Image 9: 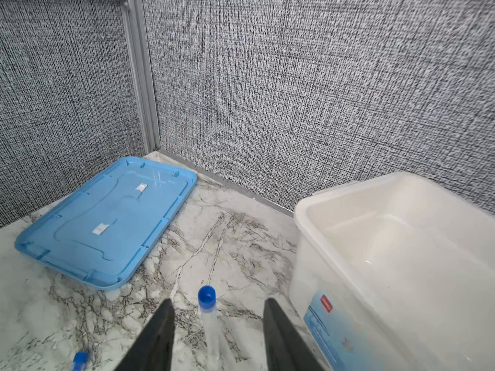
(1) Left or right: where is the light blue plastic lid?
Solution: Left.
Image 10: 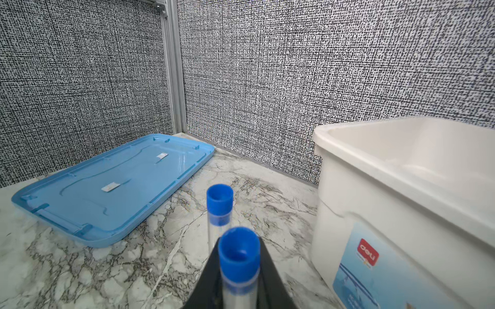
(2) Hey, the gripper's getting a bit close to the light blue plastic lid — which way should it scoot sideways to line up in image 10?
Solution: Left.
